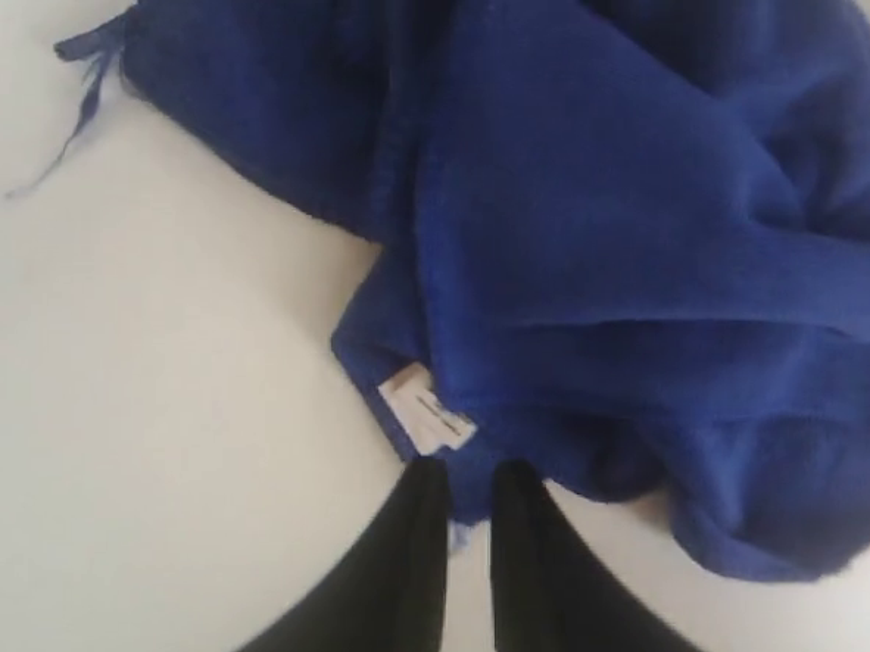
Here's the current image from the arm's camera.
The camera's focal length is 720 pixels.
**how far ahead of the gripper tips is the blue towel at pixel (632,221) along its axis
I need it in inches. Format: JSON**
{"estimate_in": 2.2}

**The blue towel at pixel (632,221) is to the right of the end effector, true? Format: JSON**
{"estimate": true}

